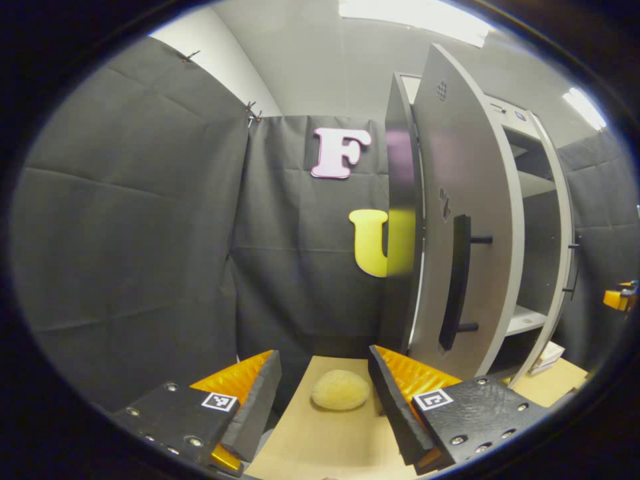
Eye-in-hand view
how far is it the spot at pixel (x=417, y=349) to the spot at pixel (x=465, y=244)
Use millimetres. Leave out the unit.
326
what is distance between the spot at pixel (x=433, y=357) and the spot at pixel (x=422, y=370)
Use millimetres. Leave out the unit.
236
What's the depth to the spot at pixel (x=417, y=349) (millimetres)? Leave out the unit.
359
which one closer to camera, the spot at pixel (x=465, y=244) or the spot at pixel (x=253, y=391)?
spot at pixel (x=253, y=391)
